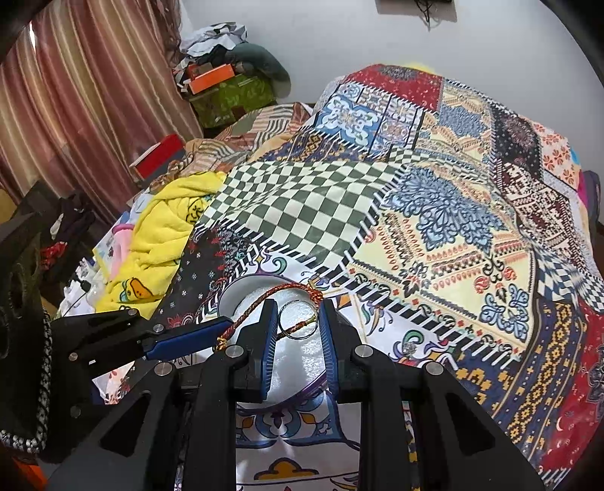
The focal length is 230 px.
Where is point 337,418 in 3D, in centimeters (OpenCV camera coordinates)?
(2.9, 11.4, 12.6)

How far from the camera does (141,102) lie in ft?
3.731

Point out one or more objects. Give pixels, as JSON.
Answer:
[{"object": "thin silver ring", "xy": [298, 319]}]

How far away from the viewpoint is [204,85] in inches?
42.00

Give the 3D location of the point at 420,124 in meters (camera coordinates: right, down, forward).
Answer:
(0.269, -0.268, 0.392)

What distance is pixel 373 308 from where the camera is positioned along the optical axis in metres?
0.169

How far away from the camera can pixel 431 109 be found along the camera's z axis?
0.395 metres

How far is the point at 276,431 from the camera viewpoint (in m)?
0.126

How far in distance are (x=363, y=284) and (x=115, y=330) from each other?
182mm

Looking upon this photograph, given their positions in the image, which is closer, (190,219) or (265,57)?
(190,219)

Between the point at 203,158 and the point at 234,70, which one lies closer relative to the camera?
the point at 203,158

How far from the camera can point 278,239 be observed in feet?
0.732

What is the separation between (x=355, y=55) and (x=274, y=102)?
746 mm

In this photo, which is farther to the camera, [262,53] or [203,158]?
[262,53]

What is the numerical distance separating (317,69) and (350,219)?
4.776ft

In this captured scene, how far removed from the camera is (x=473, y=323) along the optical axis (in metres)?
0.123

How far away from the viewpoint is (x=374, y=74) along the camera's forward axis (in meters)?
0.438

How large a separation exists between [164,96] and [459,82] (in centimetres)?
172.8
